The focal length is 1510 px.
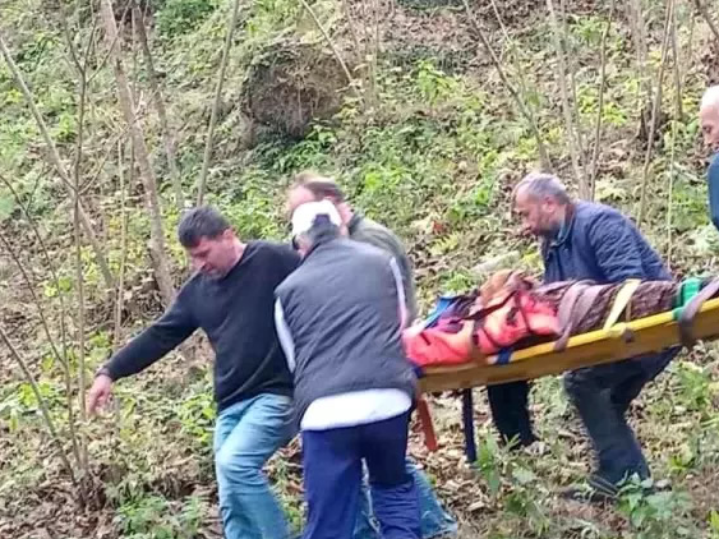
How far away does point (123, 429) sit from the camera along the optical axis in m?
9.40

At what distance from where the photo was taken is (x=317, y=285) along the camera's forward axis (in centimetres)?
684

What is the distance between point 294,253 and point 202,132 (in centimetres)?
752

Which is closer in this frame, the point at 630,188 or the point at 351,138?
the point at 630,188

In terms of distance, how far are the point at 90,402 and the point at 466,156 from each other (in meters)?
5.79

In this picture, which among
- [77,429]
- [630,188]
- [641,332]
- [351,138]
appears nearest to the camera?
[641,332]

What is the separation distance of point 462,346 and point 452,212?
4678 millimetres

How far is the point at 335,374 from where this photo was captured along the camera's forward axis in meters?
6.68

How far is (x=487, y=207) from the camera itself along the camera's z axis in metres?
11.6

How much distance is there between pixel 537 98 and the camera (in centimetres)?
1247

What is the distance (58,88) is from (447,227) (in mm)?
6610

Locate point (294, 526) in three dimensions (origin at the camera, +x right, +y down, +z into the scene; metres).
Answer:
(-0.33, 1.31, 7.63)

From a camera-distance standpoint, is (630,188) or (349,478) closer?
(349,478)

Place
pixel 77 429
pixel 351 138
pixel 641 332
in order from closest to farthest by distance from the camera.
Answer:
pixel 641 332 < pixel 77 429 < pixel 351 138

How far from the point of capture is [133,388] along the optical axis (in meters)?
10.4

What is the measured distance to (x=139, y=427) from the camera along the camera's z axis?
9.45m

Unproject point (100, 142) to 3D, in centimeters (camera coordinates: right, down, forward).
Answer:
(-247, -121, 1447)

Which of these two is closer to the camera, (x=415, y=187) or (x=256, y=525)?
(x=256, y=525)

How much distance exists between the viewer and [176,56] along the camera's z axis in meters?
16.4

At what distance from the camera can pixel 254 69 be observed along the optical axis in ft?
46.5

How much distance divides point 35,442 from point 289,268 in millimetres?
3171

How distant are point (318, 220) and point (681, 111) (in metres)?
5.39

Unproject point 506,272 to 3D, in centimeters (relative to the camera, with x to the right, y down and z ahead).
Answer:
(71, 2, 738)
